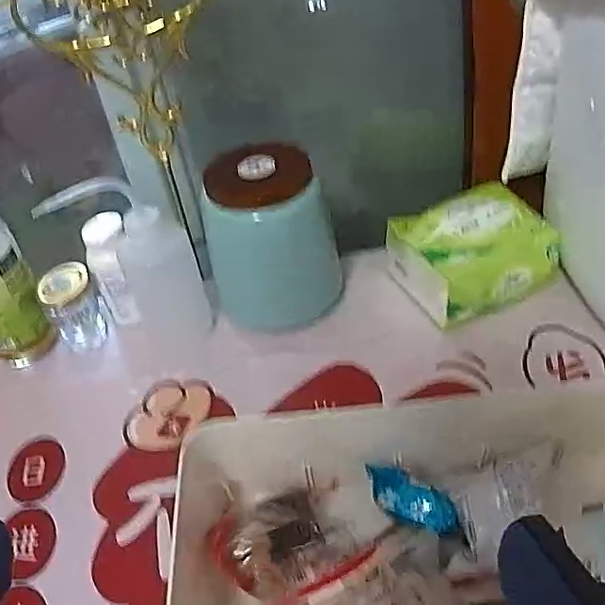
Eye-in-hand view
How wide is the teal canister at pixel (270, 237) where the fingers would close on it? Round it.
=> That'd be about 10 centimeters.
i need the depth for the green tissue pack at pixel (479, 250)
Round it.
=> Maybe 43 centimeters.
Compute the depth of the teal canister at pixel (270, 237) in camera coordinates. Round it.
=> Around 42 centimeters.
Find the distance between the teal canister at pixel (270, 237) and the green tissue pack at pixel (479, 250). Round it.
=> Roughly 17 centimeters in a straight line.
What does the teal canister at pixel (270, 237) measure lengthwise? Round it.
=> Best guess, 15 centimeters.
